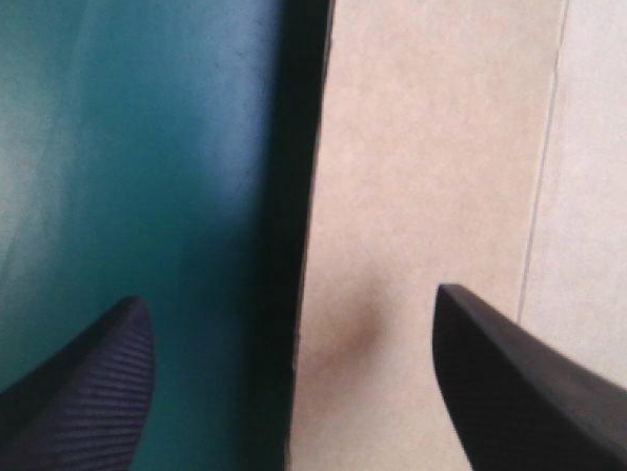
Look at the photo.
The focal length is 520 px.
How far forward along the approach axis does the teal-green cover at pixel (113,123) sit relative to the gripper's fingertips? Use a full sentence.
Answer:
To be level with the teal-green cover at pixel (113,123), the gripper must still advance 45 millimeters.
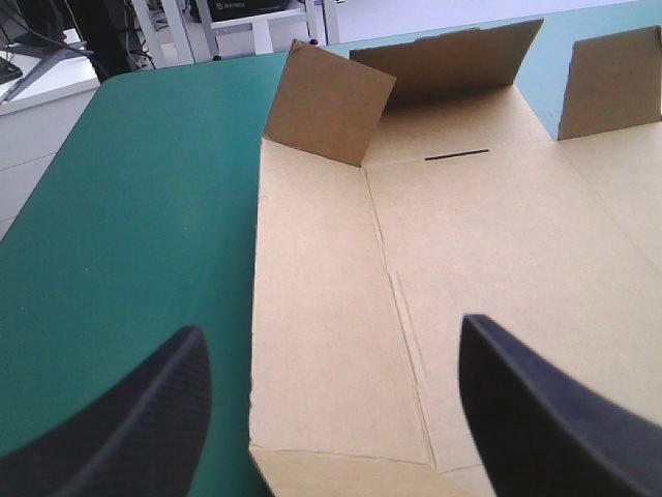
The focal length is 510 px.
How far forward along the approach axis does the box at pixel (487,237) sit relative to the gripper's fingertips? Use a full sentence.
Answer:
To be level with the box at pixel (487,237), the gripper must still advance 254 millimeters.
